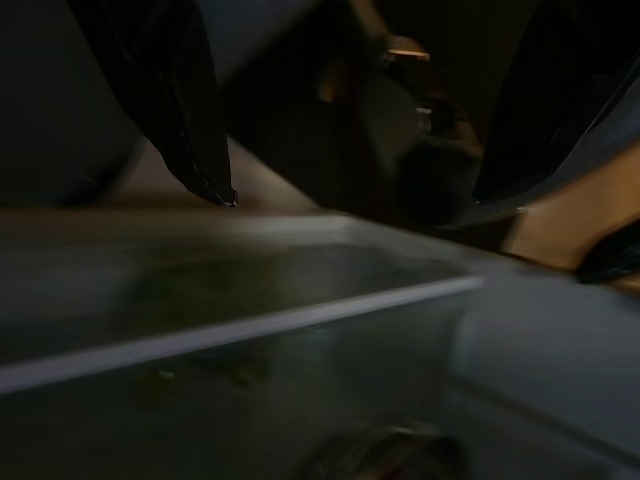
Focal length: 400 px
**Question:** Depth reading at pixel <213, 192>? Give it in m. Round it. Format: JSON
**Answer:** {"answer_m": 0.10}

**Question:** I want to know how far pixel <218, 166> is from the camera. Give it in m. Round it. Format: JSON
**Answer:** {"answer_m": 0.10}

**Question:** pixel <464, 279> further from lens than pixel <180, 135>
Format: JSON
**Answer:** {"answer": true}

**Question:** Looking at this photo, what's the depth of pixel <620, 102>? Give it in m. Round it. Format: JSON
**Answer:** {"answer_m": 0.06}

